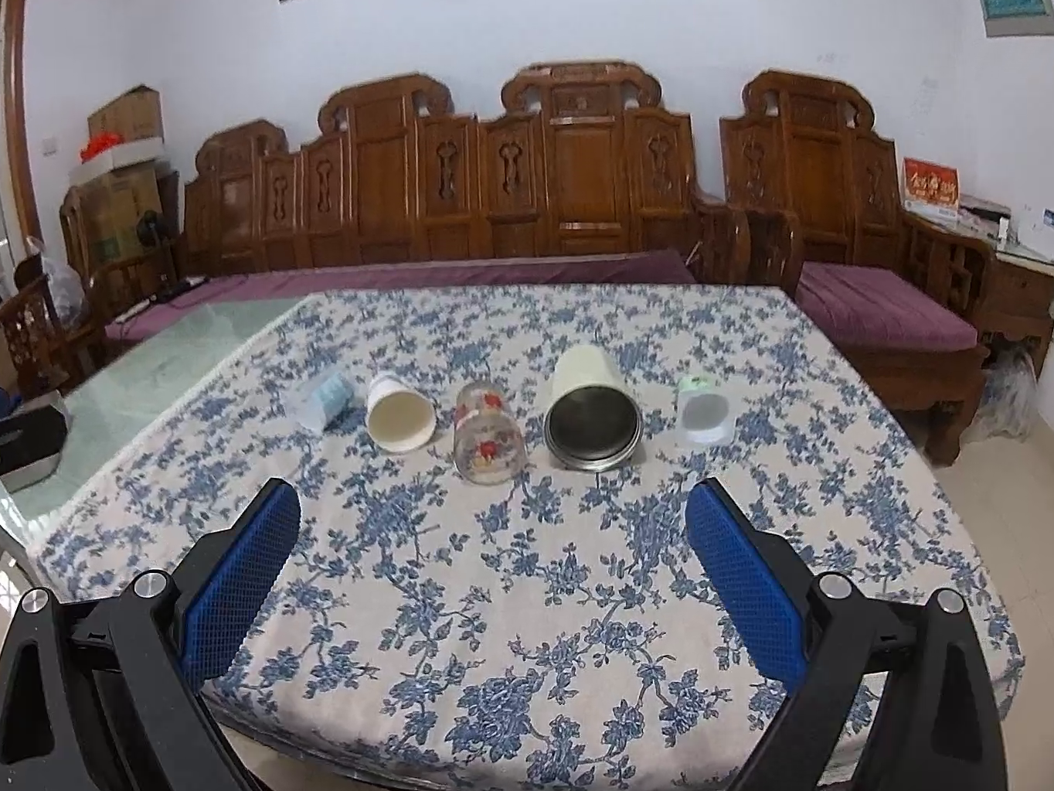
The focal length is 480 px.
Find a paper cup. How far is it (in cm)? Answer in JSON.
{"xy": [399, 415], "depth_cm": 47.9}
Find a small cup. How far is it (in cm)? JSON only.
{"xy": [705, 411], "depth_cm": 43.1}
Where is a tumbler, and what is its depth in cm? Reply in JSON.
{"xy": [593, 407], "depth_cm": 44.0}
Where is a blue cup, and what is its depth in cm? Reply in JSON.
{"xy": [324, 401], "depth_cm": 51.8}
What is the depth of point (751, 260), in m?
0.954
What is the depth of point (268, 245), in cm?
174.5
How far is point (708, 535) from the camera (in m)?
0.099
